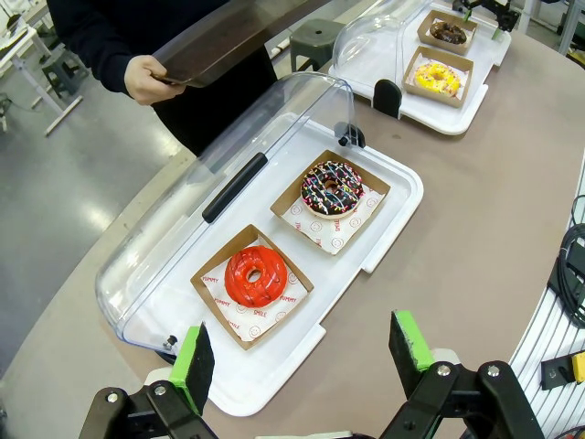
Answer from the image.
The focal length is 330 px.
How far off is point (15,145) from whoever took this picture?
249.5 centimeters

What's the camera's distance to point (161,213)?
36.5 centimeters

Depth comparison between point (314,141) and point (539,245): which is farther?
point (314,141)

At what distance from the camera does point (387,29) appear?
46.8 centimeters

